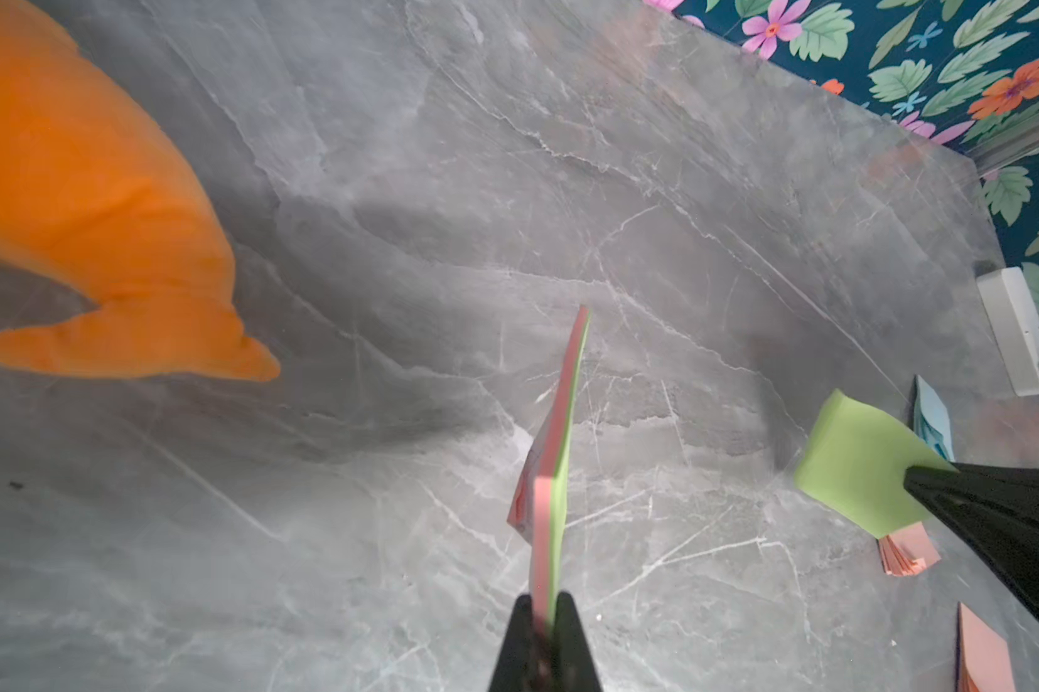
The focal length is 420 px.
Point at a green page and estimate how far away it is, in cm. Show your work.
Pixel: (863, 447)
Endpoints: (843, 514), (900, 422)
Size in pixels = sqrt((900 - 843)^2 + (514 - 422)^2) = 108 px
Actual size: about 6.2 cm
Depth = focal length * actual size / size in pixels = 420 * 6.2 / 108 = 24.1 cm
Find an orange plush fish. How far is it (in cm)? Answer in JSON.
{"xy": [89, 202], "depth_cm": 12.1}
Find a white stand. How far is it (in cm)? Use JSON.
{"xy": [1034, 374], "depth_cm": 48.6}
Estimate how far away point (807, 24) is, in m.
0.39
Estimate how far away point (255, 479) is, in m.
0.16
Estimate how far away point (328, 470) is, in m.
0.17
